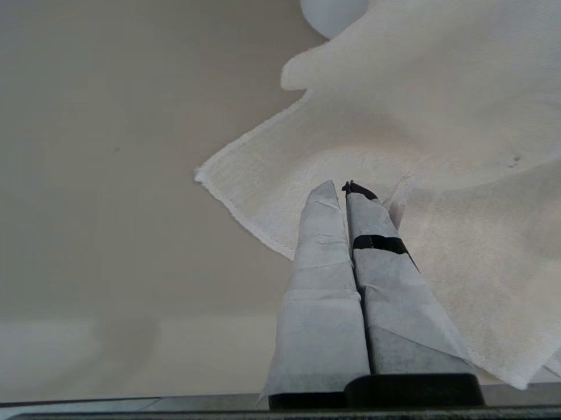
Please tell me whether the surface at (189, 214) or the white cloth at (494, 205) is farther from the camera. the surface at (189, 214)
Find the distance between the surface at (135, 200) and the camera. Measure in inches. roughly 10 inches
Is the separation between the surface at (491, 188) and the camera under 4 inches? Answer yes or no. no
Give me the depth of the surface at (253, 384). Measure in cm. roughly 22 centimeters
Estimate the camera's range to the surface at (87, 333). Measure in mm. roughly 243 millimeters
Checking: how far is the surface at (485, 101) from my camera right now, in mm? roughly 161 millimeters
